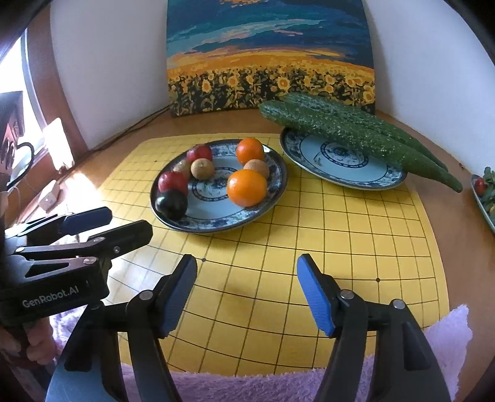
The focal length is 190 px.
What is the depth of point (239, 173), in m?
0.162
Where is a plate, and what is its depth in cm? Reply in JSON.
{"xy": [330, 161], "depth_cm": 21.0}
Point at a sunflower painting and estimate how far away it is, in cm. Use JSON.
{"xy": [234, 53], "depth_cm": 31.6}
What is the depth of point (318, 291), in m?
0.077
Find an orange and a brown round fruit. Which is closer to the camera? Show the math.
Orange: pixel (246, 186), depth ≈ 15.5 cm
Brown round fruit: pixel (201, 168), depth ≈ 19.3 cm
Depths: 15.5 < 19.3
Closer: orange
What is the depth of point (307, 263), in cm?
9.7
